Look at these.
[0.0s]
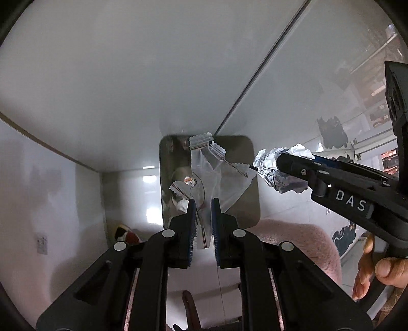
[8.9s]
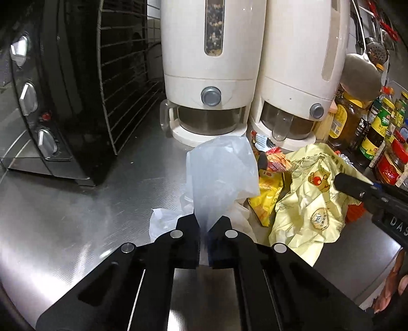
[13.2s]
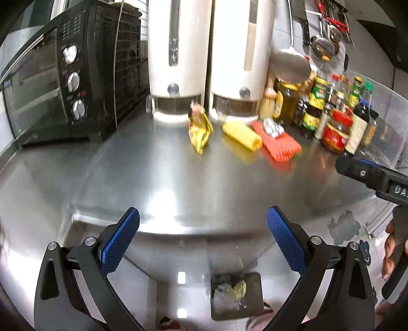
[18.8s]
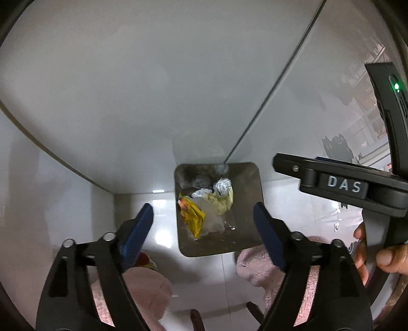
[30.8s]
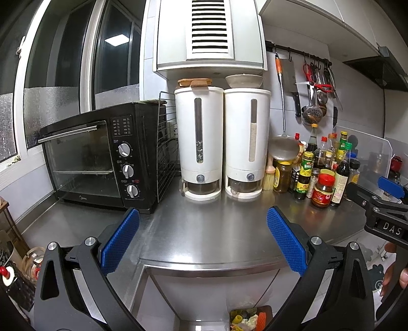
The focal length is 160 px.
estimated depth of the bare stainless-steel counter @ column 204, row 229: 42.3 centimeters
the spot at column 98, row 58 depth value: 66.8 centimeters
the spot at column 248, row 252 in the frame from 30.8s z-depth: 33.2 centimeters
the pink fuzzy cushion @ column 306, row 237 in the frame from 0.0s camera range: 68.1 centimeters
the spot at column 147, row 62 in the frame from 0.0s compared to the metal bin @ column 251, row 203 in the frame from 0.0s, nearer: the spot at column 147, row 62 in the frame from 0.0s
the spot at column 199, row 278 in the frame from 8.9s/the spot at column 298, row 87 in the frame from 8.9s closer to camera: the spot at column 199, row 278 in the frame from 8.9s
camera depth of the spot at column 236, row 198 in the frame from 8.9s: 10.5 centimeters
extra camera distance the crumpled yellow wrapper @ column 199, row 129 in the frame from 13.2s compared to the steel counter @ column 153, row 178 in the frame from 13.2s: 6.3 centimeters
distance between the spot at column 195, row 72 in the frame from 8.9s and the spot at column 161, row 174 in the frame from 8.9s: 14.6 centimeters
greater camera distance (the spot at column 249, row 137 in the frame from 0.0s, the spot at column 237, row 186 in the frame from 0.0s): the spot at column 249, row 137 in the frame from 0.0s
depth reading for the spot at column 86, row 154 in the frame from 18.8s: 23.8 centimeters
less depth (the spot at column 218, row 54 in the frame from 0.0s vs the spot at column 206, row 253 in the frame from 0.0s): the spot at column 218, row 54 in the frame from 0.0s
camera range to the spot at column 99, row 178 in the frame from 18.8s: 36.9 centimeters
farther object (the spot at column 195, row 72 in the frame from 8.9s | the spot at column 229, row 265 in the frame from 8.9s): the spot at column 195, row 72 in the frame from 8.9s
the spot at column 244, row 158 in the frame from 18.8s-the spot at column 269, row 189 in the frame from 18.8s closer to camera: the spot at column 244, row 158 in the frame from 18.8s
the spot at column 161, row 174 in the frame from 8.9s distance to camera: 21.9 centimeters
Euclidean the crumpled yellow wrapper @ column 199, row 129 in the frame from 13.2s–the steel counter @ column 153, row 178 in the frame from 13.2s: 13.2 centimeters
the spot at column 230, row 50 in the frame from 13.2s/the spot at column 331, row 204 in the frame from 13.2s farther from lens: the spot at column 230, row 50 in the frame from 13.2s
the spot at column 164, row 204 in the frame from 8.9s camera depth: 18.3 centimeters
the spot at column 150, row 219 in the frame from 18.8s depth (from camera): 9.9 centimeters
